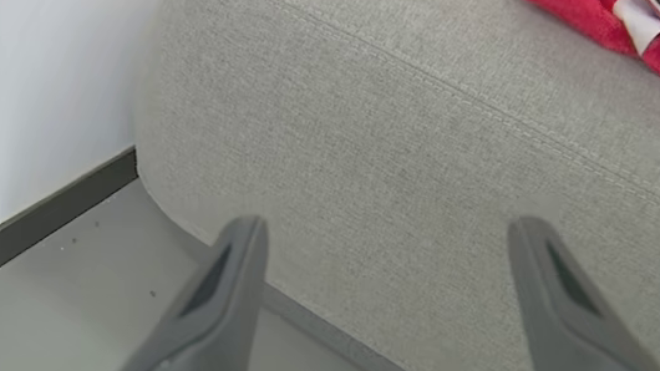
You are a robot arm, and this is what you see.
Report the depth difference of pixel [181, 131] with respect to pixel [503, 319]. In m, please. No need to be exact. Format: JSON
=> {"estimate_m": 0.08}
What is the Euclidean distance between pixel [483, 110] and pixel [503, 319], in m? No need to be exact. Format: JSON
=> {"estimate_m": 0.13}
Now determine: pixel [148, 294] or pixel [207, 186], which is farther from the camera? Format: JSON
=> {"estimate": "pixel [148, 294]"}
